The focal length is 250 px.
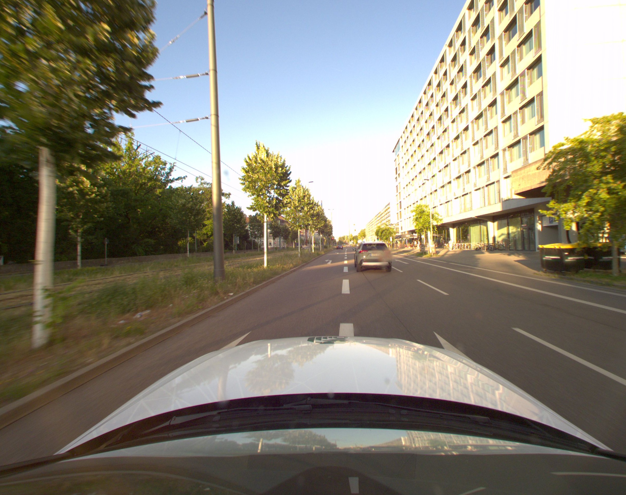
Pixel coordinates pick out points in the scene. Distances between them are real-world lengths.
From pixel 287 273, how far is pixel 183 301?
6.54 m

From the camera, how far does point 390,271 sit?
12.7m

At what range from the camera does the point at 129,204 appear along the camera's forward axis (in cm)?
2919

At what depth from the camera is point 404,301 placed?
6.29m

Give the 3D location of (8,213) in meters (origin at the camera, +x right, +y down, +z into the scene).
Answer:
(-24.22, -2.67, 20.82)

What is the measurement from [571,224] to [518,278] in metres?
2.91

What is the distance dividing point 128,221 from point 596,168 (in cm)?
4292

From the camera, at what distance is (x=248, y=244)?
2810 inches

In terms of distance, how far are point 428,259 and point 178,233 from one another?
124 feet

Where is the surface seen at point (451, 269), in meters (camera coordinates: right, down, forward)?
(7.68, 1.22, 13.38)

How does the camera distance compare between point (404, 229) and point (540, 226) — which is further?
point (404, 229)

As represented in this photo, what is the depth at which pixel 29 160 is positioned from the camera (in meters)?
4.22

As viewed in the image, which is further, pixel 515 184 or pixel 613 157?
pixel 515 184

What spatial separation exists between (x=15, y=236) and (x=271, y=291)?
1053 inches

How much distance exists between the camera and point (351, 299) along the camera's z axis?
22.1ft

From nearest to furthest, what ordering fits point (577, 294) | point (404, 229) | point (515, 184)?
point (577, 294), point (515, 184), point (404, 229)

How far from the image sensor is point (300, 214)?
22.6 metres

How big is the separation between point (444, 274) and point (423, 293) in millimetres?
5089

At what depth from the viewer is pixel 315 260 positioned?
2321cm

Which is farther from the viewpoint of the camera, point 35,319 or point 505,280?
point 505,280

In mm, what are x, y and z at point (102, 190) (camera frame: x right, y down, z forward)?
(-12404, -3345, 15151)

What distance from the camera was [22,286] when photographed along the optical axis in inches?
403

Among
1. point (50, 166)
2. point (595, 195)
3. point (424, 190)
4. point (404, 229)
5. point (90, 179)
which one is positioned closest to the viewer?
point (50, 166)
